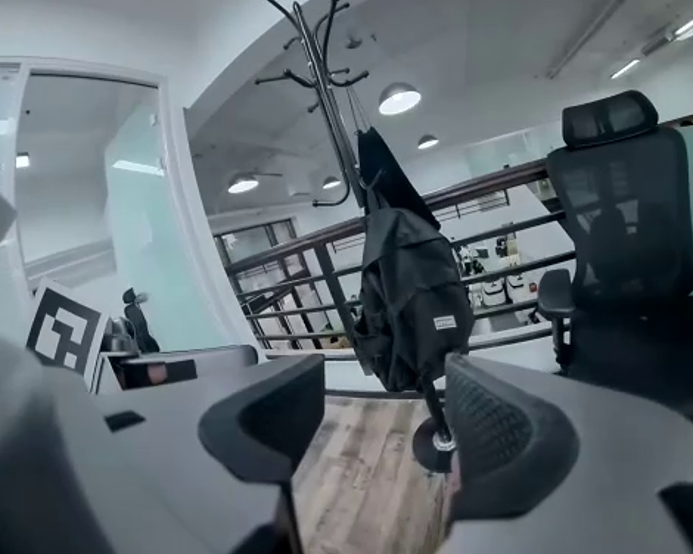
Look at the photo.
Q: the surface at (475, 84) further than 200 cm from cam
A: Yes.
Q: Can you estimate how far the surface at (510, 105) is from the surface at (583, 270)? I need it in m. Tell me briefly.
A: The distance from the surface at (583, 270) to the surface at (510, 105) is 5.60 m.
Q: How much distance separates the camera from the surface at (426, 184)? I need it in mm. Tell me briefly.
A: The surface at (426, 184) lies at roughly 5268 mm from the camera.
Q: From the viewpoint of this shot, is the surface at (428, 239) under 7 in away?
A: No.
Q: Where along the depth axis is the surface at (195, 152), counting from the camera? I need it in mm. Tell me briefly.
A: The camera is separated from the surface at (195, 152) by 3358 mm.
